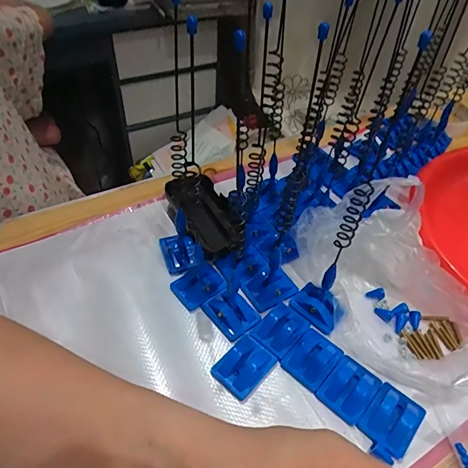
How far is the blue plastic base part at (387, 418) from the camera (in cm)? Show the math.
Endpoints: (408, 397), (370, 452)
True span ≈ 4.8 cm
Apparent span = √((408 − 370)² + (452 − 397)²) = 67 px
Focal length ≈ 390 px
Depth = focal length × true span ÷ apparent span = 390 × 4.8 ÷ 67 = 27.9 cm
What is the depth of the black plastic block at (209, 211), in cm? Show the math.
Endpoints: (183, 177), (236, 250)
True span ≈ 9.3 cm
Apparent span = √((236 − 183)² + (250 − 177)²) = 90 px
Depth = focal length × true span ÷ apparent span = 390 × 9.3 ÷ 90 = 40.3 cm
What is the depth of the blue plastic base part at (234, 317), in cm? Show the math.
Endpoints: (216, 296), (247, 331)
True span ≈ 4.0 cm
Apparent span = √((247 − 216)² + (331 − 296)²) = 47 px
Depth = focal length × true span ÷ apparent span = 390 × 4.0 ÷ 47 = 33.2 cm
